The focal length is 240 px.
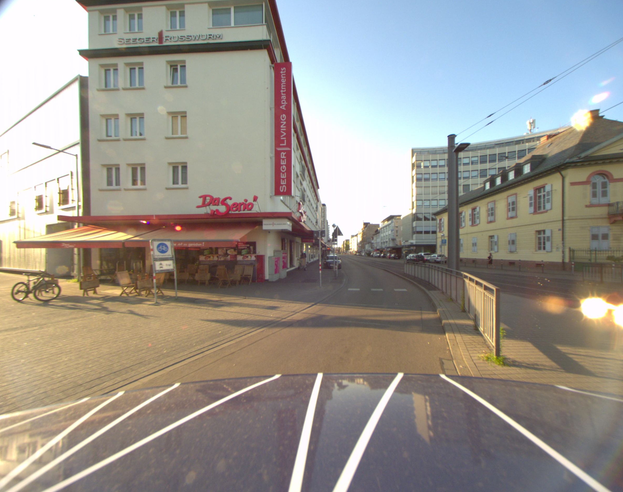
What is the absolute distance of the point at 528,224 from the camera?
2318 cm

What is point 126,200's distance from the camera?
1388 cm

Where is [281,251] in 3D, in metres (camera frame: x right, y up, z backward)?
(-2.06, -0.39, -16.21)

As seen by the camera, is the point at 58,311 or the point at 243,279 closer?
the point at 58,311

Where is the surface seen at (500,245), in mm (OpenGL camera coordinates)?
(22270, 96, -27234)

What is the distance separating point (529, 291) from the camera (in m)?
9.27

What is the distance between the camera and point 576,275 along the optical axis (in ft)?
52.7

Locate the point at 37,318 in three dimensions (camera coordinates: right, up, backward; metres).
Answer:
(-7.73, -2.06, -6.93)

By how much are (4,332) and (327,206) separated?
61.9 metres

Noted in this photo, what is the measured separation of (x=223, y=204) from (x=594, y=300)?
14642mm

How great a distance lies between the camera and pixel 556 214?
2024 cm

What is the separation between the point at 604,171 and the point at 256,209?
2704 cm

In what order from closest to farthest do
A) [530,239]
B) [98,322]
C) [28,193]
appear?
[98,322], [28,193], [530,239]

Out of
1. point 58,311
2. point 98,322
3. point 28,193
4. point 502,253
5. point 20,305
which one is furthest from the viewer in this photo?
point 502,253

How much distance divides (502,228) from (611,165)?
9.83 m

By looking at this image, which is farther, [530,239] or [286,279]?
[530,239]

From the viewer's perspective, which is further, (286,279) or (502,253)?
(502,253)

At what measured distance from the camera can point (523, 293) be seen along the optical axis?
890 centimetres

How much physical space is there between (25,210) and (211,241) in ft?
64.4

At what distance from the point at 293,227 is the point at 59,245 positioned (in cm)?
1062

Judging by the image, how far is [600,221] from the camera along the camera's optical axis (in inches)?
720

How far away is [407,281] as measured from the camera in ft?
44.1

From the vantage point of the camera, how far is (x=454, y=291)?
6569mm
